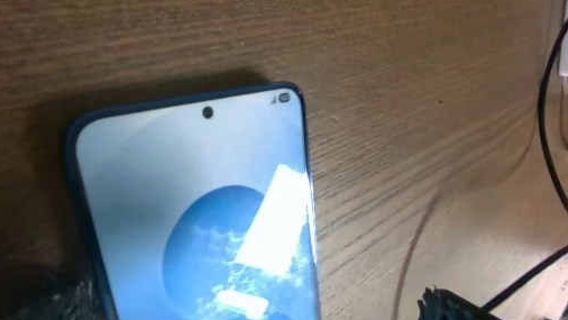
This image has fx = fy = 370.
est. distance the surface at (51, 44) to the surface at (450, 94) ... 20.8 centimeters
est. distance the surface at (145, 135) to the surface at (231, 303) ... 6.1 centimeters
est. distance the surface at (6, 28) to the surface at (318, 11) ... 10.4 centimeters
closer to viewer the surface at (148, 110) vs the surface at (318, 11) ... The surface at (148, 110)
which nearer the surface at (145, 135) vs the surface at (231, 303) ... The surface at (145, 135)
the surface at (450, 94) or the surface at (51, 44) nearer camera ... The surface at (51, 44)
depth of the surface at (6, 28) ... 8.1 centimeters
